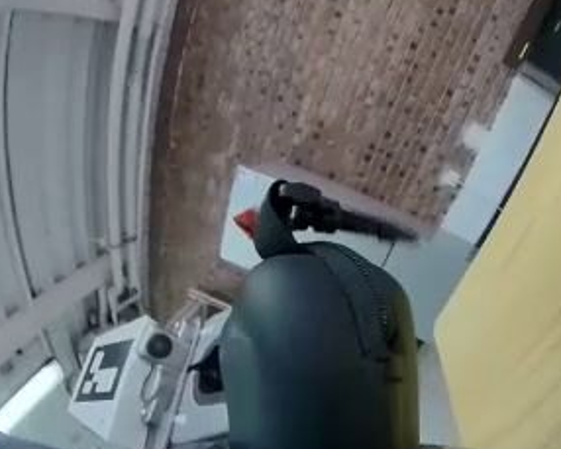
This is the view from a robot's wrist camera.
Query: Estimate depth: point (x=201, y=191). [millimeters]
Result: around 2314 mm
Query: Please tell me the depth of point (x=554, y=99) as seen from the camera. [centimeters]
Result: around 132.6 cm
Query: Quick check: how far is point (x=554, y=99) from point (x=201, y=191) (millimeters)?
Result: around 2450 mm
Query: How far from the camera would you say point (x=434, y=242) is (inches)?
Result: around 53.7 in
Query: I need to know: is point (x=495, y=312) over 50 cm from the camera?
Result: no
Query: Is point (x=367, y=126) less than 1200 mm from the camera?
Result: no
